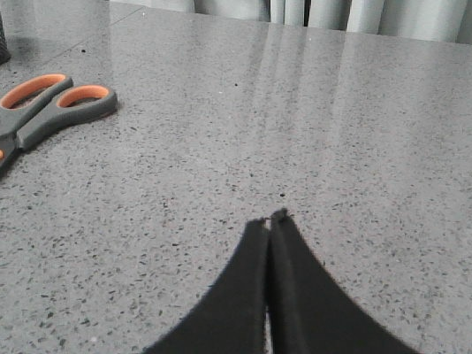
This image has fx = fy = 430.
Query: How far off are the gripper fingertips from the scissors at (x=40, y=106) in mm? Answer in JSON.
Result: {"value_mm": 260}
